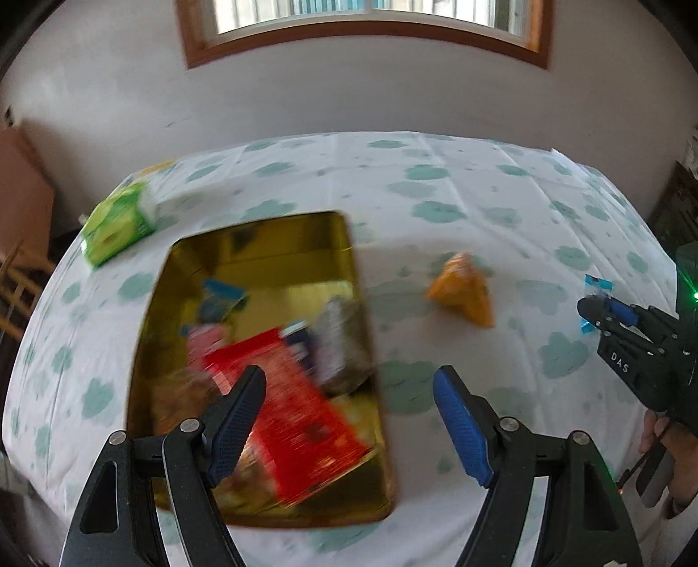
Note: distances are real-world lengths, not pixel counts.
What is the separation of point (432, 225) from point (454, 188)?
100 mm

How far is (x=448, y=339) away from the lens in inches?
8.39

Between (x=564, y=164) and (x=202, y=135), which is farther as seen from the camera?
(x=202, y=135)

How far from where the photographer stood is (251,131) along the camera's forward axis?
104.6cm

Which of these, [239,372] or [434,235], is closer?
[239,372]

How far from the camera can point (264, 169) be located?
409 millimetres

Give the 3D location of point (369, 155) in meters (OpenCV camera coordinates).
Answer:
(0.034, -0.211, 0.418)

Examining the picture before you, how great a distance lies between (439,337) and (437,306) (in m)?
0.03

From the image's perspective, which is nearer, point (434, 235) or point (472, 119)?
point (434, 235)

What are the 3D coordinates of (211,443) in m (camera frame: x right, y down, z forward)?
(-0.039, 0.045, 0.061)

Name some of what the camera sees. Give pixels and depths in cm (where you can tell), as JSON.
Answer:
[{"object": "grey-white packet", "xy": [342, 342], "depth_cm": 16.2}, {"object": "green carton", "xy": [117, 223]}, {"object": "red packet", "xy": [303, 409], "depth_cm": 15.1}, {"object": "orange packet", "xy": [463, 293], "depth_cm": 20.7}, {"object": "open box", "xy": [262, 235], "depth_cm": 25.0}]

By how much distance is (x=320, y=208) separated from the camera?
328 mm

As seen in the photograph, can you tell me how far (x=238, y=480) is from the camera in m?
0.13

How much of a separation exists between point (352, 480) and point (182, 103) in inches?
56.55

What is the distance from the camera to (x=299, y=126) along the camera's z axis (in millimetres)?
1044

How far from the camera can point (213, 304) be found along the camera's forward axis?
0.22 metres

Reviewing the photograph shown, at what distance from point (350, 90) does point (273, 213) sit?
92.0 cm

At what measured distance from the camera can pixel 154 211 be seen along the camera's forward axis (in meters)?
0.35
